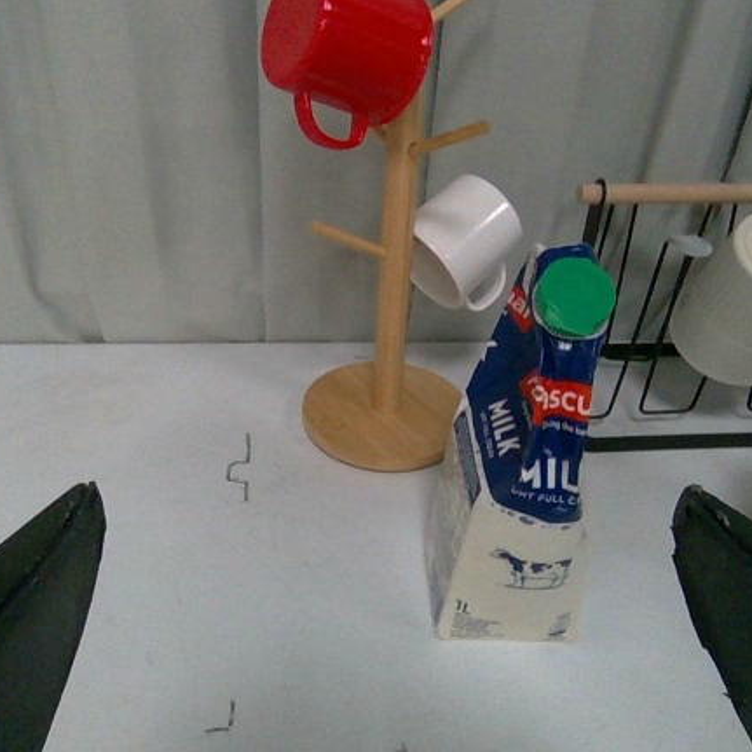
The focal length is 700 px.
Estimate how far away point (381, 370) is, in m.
0.50
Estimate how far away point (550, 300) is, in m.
0.27
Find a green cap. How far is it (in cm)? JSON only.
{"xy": [574, 293], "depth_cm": 27.0}
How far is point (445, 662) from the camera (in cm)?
35.8
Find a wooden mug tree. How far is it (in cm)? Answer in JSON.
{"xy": [379, 416], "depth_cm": 51.2}
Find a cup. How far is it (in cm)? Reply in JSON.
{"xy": [470, 227], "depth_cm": 45.0}
